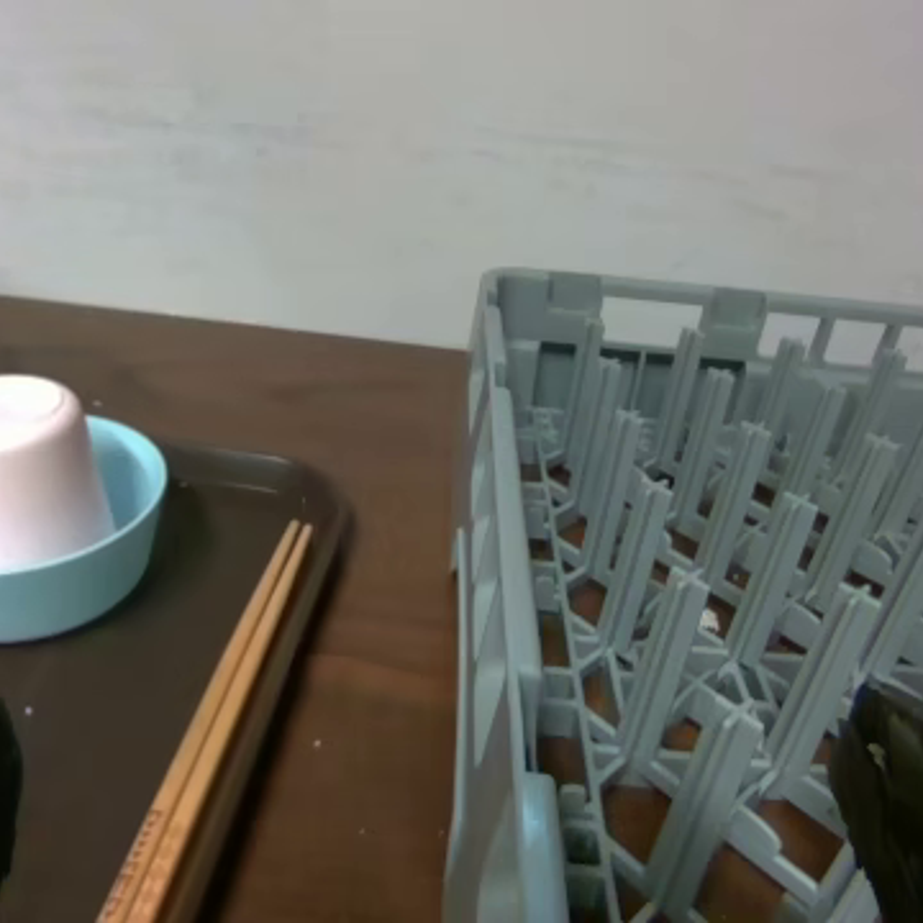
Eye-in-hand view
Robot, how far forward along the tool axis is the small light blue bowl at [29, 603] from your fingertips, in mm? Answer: Roughly 187 mm
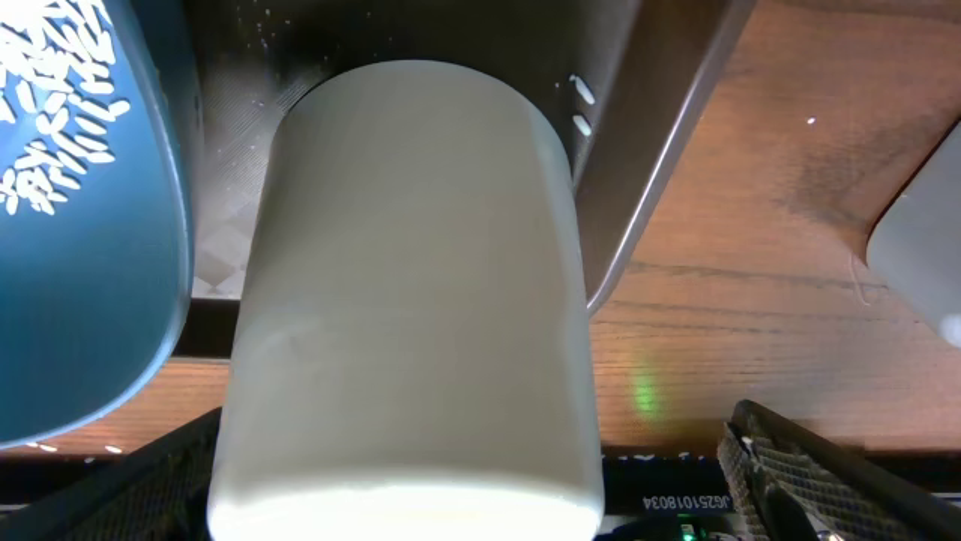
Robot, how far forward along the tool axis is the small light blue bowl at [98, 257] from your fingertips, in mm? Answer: Roughly 29 mm
